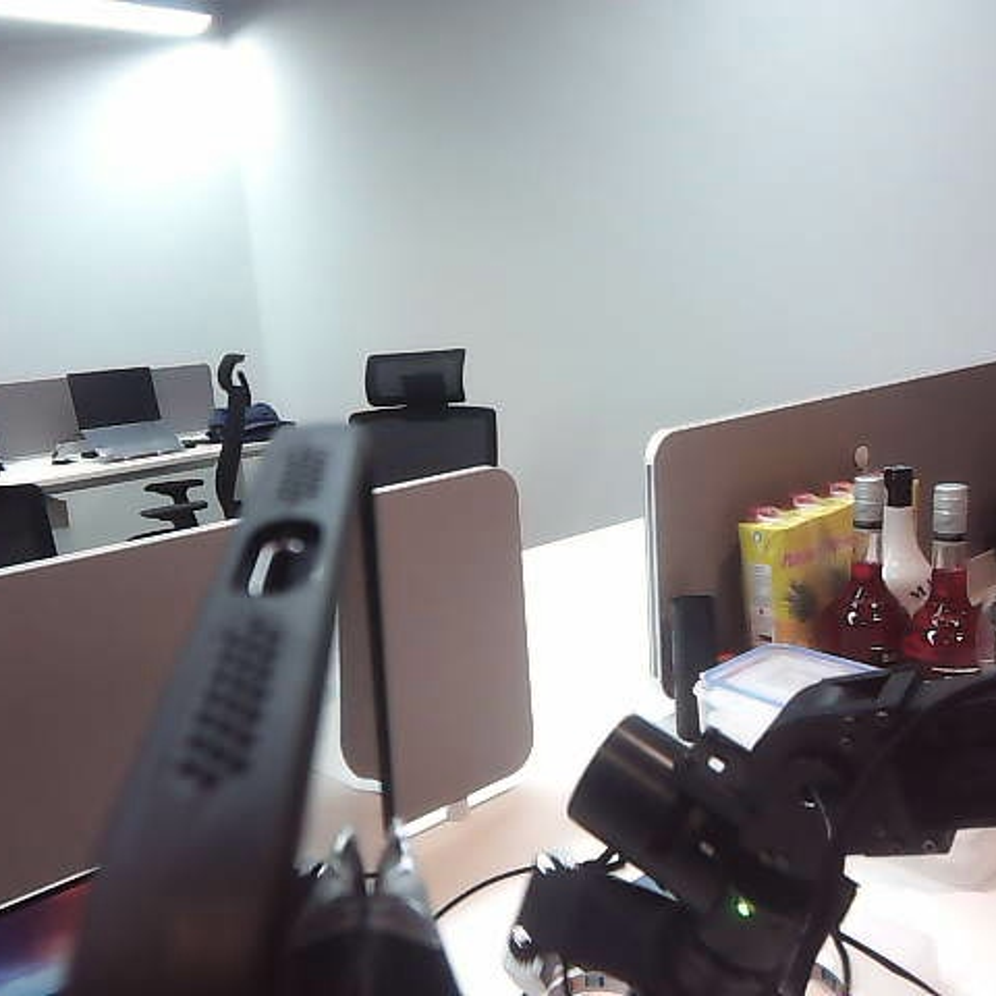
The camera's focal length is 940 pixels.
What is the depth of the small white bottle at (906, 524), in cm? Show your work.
Physical span ≈ 16.0 cm
Opposite edges: (906, 467), (906, 611)
Span in pixels = 611 − 467 = 144 px
Distance from the camera = focal length × physical span / span in pixels = 940 × 16.0 / 144 = 104.4 cm
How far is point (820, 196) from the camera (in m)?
2.36
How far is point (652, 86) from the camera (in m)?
2.71
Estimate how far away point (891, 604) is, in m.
1.03
